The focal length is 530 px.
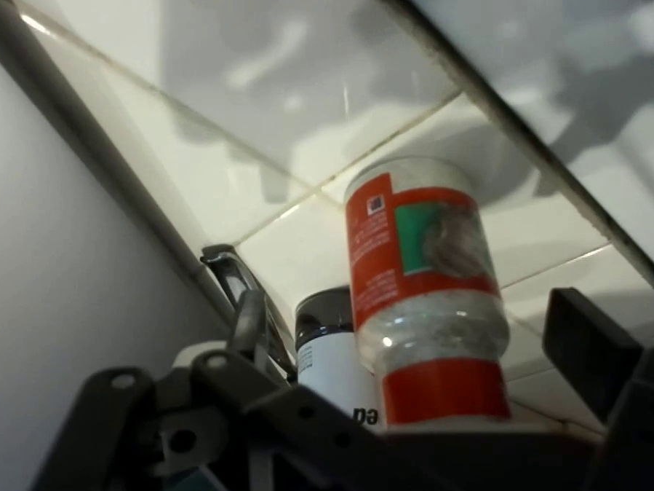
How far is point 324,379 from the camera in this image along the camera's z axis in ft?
0.721

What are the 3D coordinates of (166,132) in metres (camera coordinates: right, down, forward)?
(-0.050, -0.035, 0.163)

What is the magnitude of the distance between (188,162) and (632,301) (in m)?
0.222

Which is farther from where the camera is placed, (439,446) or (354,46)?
(354,46)

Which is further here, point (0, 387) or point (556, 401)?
point (556, 401)

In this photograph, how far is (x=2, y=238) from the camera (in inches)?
6.42

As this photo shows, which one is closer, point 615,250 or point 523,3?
point 523,3

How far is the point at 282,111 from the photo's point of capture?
0.158 m

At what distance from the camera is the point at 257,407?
93 millimetres

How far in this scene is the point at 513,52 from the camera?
5.87 inches

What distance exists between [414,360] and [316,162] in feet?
0.237

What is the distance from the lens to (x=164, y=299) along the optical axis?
0.719ft

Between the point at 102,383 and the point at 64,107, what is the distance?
89mm

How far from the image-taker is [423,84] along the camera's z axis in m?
0.152

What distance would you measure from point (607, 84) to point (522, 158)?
32 millimetres

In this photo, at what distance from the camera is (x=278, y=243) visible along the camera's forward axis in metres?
0.214

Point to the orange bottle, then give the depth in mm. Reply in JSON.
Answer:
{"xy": [422, 268], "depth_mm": 152}

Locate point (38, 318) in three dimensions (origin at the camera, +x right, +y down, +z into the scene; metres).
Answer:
(-0.109, 0.028, 0.198)
